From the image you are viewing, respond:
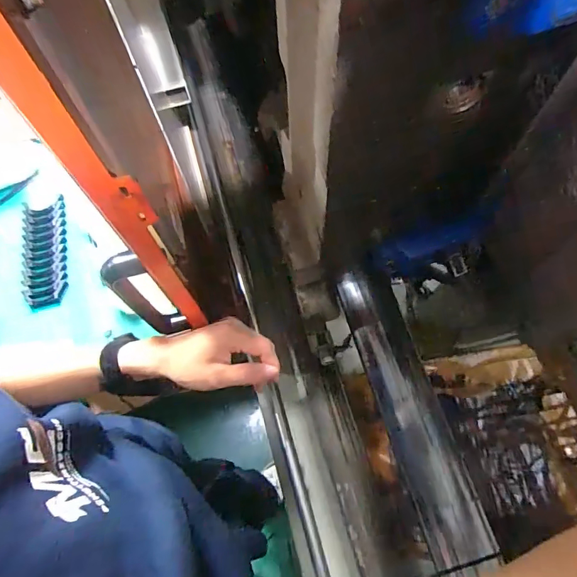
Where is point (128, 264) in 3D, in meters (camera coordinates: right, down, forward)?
(-0.149, -0.023, 0.401)

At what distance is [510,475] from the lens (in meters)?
1.231

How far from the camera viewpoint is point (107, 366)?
0.447 meters

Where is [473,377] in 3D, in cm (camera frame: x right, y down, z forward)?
(57.6, 27.7, 134.0)

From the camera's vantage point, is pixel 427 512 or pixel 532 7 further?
pixel 427 512

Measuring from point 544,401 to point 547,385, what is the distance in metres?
0.062

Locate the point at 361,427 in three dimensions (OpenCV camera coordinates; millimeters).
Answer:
(95, 182, 561)

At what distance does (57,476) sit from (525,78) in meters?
0.450

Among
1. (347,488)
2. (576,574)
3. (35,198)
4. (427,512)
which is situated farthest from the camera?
(35,198)

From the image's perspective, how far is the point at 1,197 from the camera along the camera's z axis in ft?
3.200

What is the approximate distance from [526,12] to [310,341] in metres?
0.418

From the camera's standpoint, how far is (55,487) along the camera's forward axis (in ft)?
0.980

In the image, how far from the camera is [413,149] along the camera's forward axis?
39.9 cm

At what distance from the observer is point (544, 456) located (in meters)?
1.217

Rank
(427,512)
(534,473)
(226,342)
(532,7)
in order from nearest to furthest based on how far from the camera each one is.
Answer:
(532,7) < (226,342) < (427,512) < (534,473)

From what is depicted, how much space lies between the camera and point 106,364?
447 mm

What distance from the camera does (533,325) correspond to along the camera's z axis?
44.4cm

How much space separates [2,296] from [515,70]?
3.175 ft

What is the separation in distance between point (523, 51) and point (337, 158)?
0.170 metres

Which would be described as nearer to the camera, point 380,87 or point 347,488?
point 380,87

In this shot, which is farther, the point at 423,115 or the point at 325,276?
the point at 325,276

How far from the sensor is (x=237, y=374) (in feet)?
1.399

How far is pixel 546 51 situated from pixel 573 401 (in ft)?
4.167
